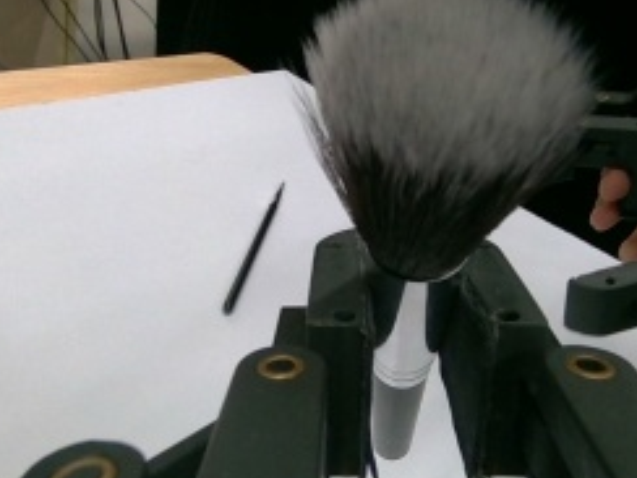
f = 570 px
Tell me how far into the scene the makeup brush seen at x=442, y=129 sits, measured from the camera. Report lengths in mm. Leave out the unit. 67
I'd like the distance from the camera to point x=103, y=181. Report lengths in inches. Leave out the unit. 14.8
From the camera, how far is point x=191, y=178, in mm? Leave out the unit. 408
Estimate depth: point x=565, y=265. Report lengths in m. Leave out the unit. 0.449
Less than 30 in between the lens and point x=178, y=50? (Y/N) N
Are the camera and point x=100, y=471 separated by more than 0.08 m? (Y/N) N
